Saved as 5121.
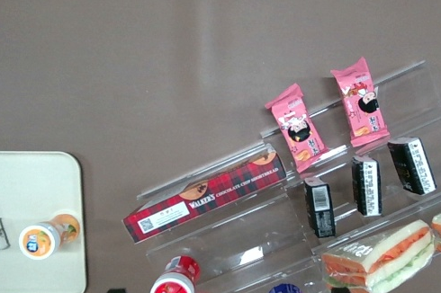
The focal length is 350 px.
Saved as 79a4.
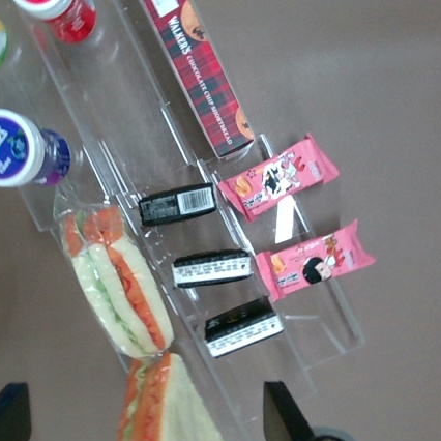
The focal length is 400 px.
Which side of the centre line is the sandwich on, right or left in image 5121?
Right.
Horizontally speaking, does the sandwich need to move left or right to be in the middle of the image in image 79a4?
Right.
